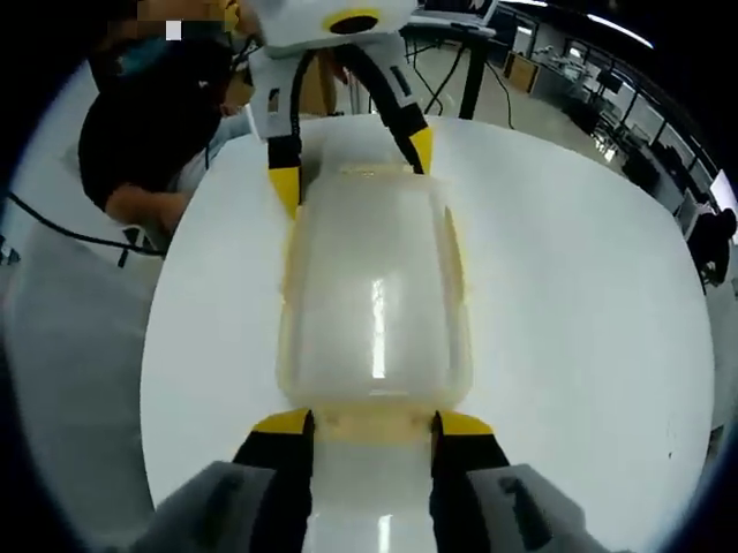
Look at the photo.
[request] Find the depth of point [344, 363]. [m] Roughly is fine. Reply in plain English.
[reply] Around 0.13 metres.
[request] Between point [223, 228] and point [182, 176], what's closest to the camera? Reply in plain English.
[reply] Looks like point [223, 228].
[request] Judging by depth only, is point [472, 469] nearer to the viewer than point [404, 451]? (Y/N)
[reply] Y
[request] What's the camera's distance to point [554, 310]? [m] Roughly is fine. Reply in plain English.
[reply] Estimated at 0.14 metres.
